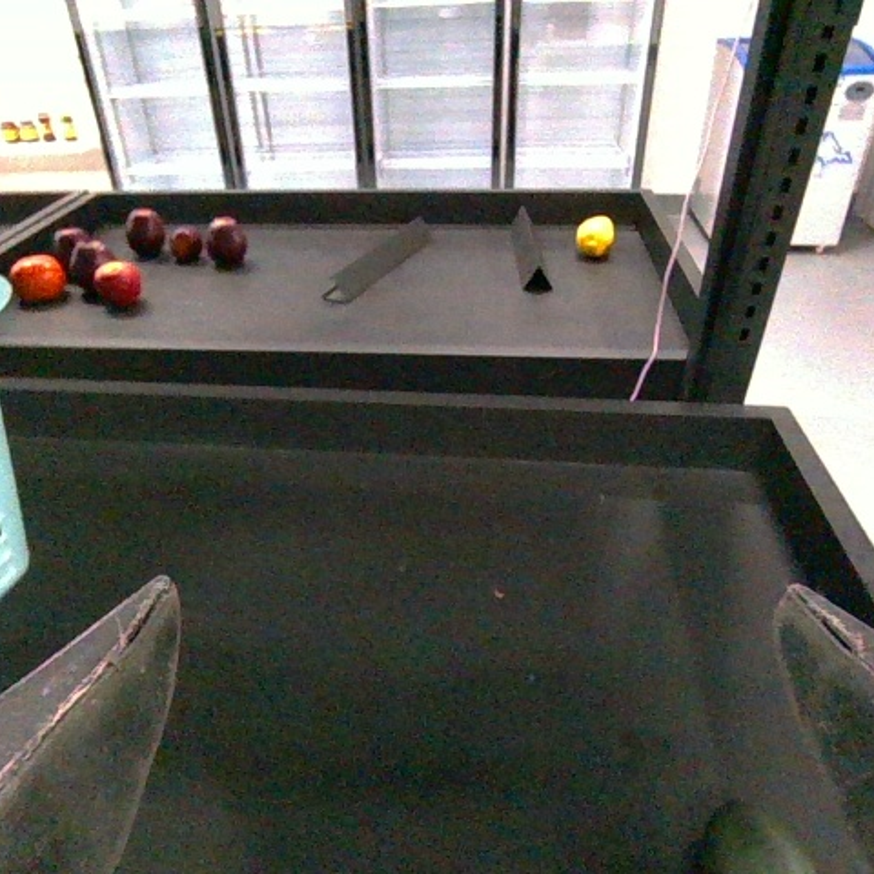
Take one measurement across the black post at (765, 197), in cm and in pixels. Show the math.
Actual span ≈ 7.0 cm
Edges: (723, 185), (798, 207)
Span in pixels = √((798 − 723)² + (207 − 185)²) = 78 px
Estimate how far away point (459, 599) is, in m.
0.640
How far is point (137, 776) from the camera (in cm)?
8.8
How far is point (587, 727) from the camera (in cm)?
52.9
